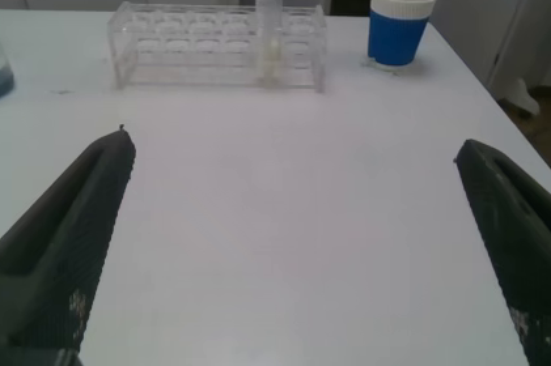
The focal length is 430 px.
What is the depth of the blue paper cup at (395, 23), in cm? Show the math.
Physical span ≈ 6.2 cm
Edge pixels: (371, 22), (424, 26)
Span in the image = √((424 − 371)² + (26 − 22)²) = 53 px
Depth = focal length × physical span ÷ span in the image = 430 × 6.2 ÷ 53 = 50.3 cm
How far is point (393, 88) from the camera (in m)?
0.501
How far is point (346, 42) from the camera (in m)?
0.601
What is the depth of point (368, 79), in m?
0.518
